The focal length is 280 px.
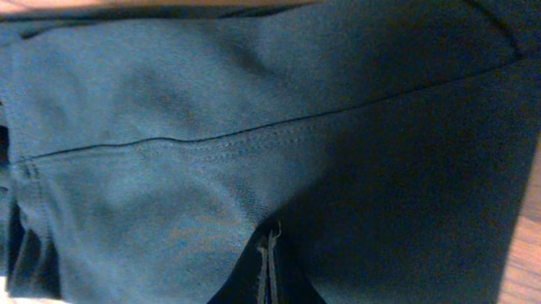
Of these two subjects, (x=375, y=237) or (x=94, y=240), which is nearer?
(x=375, y=237)

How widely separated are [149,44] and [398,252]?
13.6 cm

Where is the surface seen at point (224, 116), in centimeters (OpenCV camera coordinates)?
(-1.8, -1.5, 11.6)

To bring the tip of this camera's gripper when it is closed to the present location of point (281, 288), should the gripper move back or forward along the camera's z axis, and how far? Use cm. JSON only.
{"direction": "back", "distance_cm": 3.6}

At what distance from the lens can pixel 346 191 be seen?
0.106 meters

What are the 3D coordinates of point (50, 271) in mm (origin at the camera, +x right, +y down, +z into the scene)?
(-142, 79, 177)

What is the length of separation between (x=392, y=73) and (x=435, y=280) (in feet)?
0.261

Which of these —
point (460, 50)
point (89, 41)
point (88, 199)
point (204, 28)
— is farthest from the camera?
point (88, 199)

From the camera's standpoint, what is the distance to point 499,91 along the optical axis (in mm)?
90

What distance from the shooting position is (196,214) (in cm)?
12.9

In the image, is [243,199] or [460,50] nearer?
[460,50]

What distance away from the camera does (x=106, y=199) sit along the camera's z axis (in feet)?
0.492

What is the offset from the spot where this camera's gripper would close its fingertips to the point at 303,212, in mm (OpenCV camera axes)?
(14, -10, 15)

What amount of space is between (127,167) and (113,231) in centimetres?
4.0

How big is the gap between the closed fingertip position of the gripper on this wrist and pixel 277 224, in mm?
19

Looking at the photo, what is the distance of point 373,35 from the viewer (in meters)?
0.097

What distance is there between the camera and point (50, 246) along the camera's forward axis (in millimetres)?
176

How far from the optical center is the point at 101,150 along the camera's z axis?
0.142 m

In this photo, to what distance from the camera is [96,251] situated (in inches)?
6.16

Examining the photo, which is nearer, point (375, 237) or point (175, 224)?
point (375, 237)

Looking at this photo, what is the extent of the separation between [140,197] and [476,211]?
147 mm

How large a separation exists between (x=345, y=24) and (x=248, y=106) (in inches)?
1.86

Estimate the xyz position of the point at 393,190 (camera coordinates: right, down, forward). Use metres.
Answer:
(0.048, 0.015, 0.104)

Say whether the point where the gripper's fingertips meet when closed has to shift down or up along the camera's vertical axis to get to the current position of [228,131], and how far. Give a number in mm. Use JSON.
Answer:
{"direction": "up", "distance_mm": 43}

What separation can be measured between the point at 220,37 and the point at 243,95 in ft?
0.083

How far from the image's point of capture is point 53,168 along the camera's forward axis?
0.160 meters

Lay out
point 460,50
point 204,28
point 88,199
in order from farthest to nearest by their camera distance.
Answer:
point 88,199, point 204,28, point 460,50
